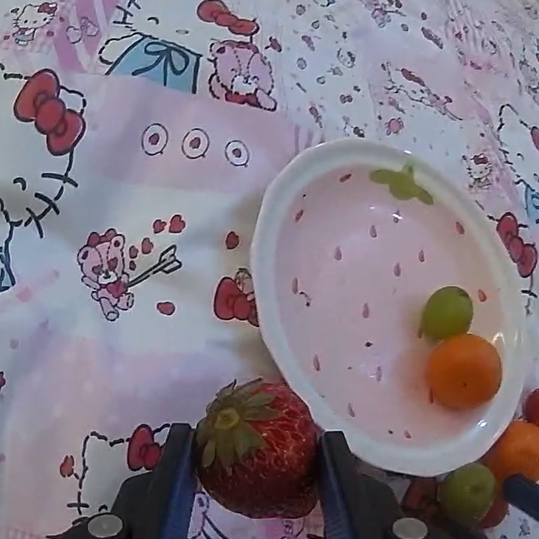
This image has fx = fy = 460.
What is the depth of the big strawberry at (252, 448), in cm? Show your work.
True span ≈ 3.0 cm
Endpoints: (196, 448), (317, 448)
Apparent span = 317 − 196 = 121 px
Depth = focal length × true span / apparent span = 460 × 3.0 / 121 = 11.4 cm
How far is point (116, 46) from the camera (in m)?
0.21
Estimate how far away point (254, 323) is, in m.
0.22
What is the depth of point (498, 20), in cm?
42.2
